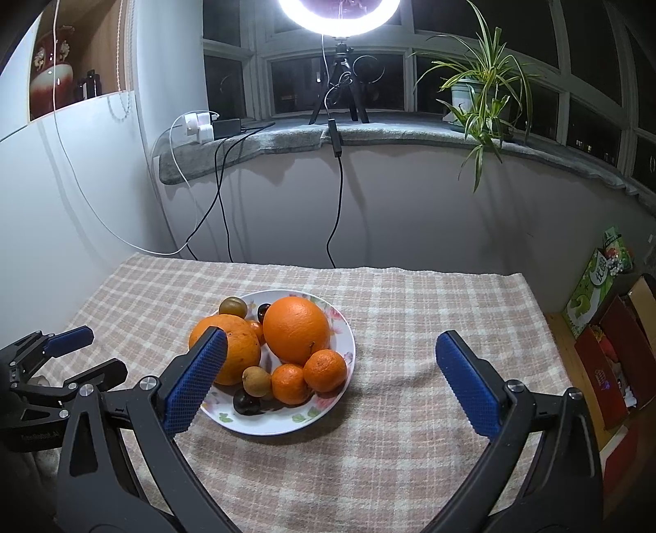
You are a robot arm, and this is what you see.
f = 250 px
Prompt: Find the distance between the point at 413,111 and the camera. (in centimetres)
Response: 96.0

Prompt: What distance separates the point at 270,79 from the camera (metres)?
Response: 0.985

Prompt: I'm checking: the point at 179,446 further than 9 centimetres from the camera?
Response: yes

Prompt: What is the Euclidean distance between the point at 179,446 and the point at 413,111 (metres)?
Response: 1.280

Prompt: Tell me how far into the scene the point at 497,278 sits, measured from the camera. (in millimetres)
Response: 335

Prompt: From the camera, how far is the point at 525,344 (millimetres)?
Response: 232

